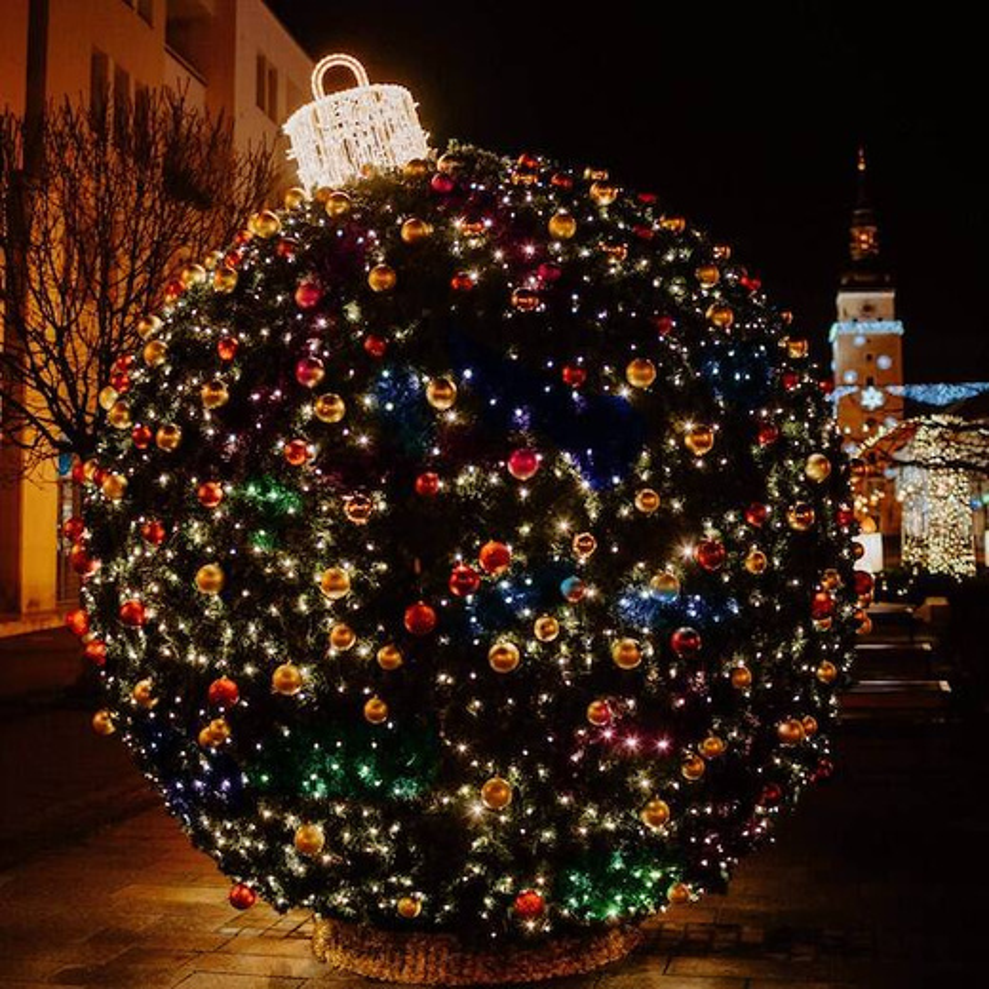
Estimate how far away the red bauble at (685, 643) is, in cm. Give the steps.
Edge pixels: (685, 627), (685, 659)
True size ~ 12.3 cm
Size in the image = 659 - 627 = 32 px
Focal length ~ 1360 px
Depth = focal length * true size / size in the image = 1360 * 12.3 / 32 = 522.8 cm
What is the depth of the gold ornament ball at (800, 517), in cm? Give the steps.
Edge pixels: (800, 502), (801, 532)
True size ~ 12.3 cm
Size in the image = sqrt((801 - 800)**2 + (532 - 502)**2) = 30 px
Depth = focal length * true size / size in the image = 1360 * 12.3 / 30 = 557.6 cm
